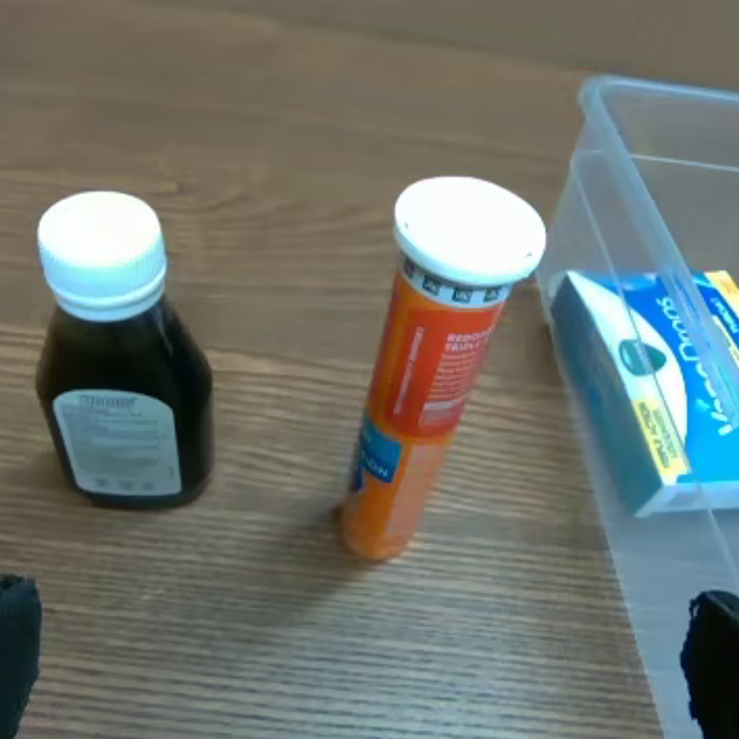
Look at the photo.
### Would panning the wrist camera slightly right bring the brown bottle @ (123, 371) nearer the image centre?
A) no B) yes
A

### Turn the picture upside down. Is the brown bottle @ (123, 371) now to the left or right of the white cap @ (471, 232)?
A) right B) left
A

